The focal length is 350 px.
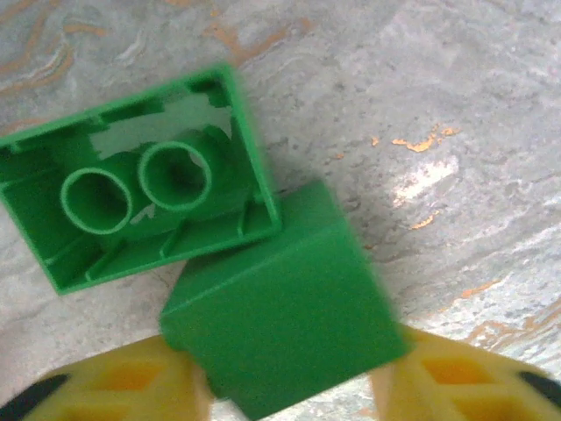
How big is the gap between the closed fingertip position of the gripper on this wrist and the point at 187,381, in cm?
3.2

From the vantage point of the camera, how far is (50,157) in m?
0.076

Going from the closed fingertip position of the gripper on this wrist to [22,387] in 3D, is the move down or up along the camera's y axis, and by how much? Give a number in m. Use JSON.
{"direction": "down", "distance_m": 0.020}

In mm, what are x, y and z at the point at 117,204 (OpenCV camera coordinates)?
(-37, -1, 76)

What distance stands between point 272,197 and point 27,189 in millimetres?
48

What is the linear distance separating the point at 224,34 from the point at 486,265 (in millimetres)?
91

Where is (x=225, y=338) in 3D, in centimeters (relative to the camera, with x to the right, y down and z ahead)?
(-1.1, 2.4, 6.4)

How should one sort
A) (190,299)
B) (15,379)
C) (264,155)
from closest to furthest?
(190,299), (264,155), (15,379)

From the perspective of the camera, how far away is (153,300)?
9.7 cm

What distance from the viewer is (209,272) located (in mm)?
68

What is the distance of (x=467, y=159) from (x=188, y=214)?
71 millimetres

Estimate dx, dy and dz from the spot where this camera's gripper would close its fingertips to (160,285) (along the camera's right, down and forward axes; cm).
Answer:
(-3.6, -1.4, 0.2)

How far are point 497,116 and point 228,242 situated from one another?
7.0cm

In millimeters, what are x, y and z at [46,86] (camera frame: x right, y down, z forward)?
(-54, -28, 78)

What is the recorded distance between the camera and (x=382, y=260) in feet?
0.310

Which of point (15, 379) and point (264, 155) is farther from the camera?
point (15, 379)

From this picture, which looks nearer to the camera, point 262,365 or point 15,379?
point 262,365

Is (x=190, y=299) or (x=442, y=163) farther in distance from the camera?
(x=442, y=163)

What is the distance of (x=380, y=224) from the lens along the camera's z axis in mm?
91

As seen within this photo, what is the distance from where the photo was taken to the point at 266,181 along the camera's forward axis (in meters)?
0.064

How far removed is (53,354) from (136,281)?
0.124 ft

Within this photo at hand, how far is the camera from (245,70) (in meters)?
0.078

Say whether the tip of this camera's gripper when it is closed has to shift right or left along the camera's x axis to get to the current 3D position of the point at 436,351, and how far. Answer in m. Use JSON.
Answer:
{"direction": "right", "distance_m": 0.030}

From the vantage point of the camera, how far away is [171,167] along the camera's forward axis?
7.9cm

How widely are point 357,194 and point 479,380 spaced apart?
0.047 metres

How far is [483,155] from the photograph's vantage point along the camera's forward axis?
85 millimetres

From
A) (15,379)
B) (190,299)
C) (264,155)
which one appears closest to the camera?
(190,299)
